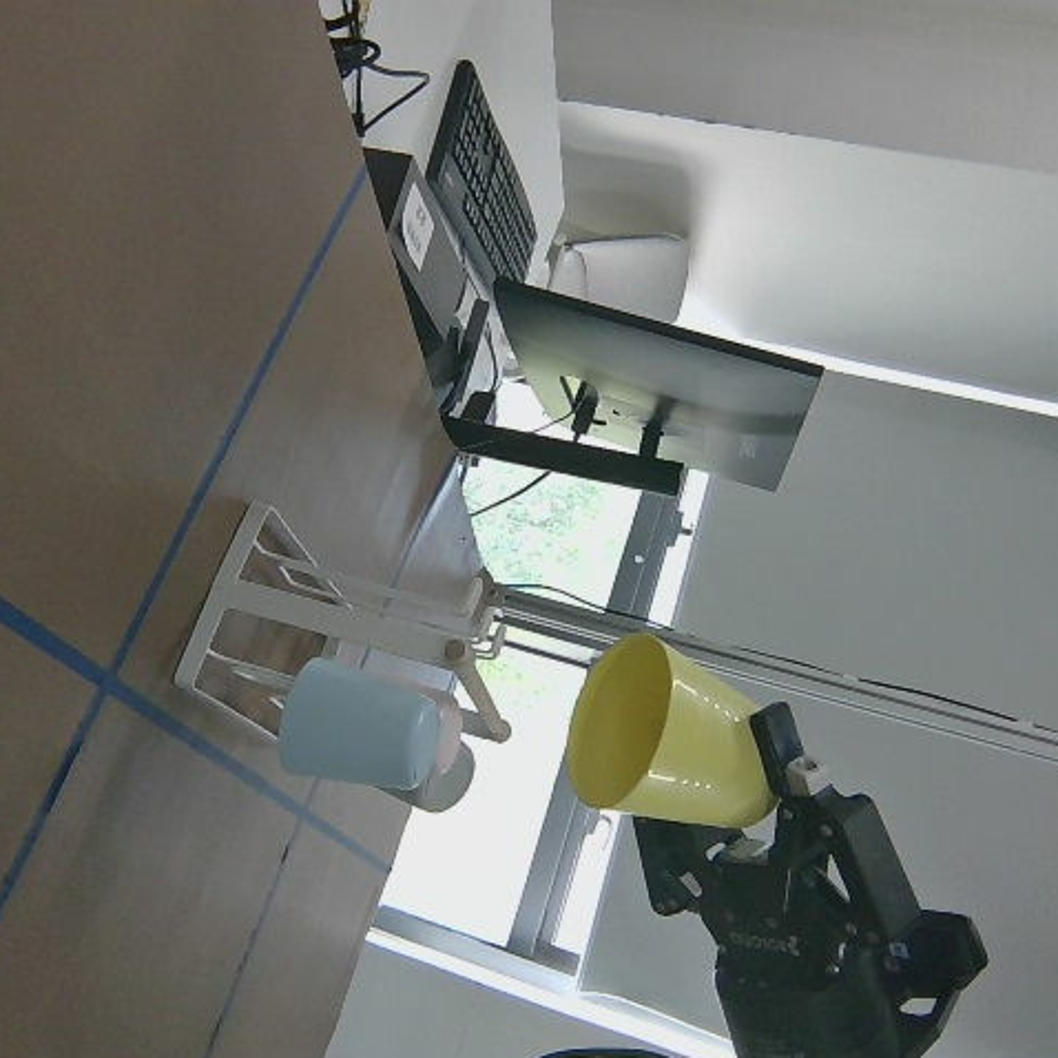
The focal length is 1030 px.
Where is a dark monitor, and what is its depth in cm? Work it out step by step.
Position in the image: (720, 408)
Endpoints: (512, 347), (800, 429)
Span in pixels = √((800 − 512)² + (429 − 347)²) = 299 px
Physical span ≈ 31.5 cm
Distance = focal length × physical span ÷ span in pixels = 1030 × 31.5 ÷ 299 = 108.5 cm
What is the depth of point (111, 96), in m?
0.464
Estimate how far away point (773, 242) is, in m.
2.441
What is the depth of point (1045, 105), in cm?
203.9
